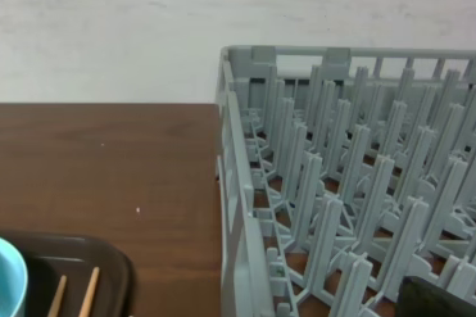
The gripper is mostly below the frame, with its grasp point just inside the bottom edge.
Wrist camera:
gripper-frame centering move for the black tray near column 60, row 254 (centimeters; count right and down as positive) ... -10.1, 13.8
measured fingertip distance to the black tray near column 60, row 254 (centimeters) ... 26.8
